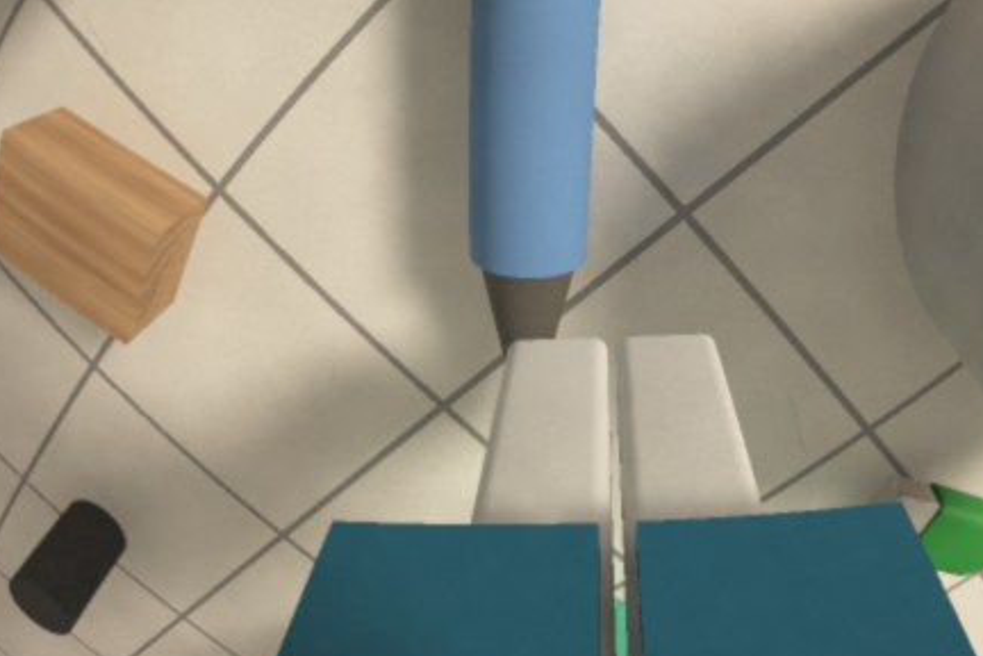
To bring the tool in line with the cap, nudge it left.
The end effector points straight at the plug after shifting 7.0 cm right and 4.6 cm down.
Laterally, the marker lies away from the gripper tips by 1.0 cm left.
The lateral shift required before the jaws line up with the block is 8.8 cm left.
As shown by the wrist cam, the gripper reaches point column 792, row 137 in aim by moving up.
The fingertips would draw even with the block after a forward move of 1.3 cm.
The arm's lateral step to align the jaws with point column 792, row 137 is 3.0 cm right.
